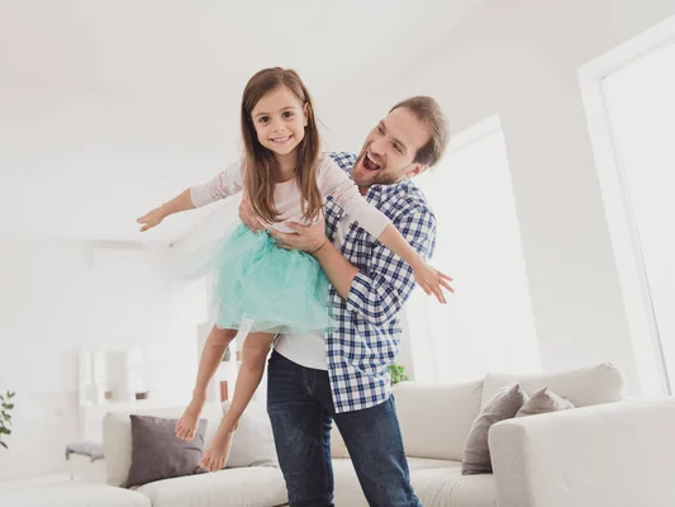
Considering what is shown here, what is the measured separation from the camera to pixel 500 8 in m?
3.69

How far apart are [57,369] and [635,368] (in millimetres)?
6701

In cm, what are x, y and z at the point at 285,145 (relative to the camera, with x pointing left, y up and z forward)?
(11, 22, 130)

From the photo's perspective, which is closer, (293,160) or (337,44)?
(293,160)

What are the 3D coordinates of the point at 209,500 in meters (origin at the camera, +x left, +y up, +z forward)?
(0.61, -1.16, 3.01)

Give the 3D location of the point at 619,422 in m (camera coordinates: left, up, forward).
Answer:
(-0.99, -0.59, 2.27)

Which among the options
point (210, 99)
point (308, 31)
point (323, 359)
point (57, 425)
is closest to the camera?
point (323, 359)

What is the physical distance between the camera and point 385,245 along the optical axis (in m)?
1.28

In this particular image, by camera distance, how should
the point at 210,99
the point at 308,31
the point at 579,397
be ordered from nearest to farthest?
the point at 579,397
the point at 308,31
the point at 210,99

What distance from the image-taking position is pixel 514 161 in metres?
3.59

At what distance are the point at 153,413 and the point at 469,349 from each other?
2.08 meters

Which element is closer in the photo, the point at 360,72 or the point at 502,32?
the point at 502,32

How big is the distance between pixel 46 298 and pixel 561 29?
673 centimetres

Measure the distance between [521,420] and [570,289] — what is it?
1.32m

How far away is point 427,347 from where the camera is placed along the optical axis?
454 centimetres

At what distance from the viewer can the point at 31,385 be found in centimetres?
741

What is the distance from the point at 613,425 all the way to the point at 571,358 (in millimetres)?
1015

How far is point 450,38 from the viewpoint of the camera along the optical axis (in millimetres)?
4053

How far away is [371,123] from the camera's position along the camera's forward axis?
4804 mm

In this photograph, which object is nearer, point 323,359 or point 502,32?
point 323,359

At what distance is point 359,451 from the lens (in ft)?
3.98

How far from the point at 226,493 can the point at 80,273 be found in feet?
18.7

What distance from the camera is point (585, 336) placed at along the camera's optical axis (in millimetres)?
3164
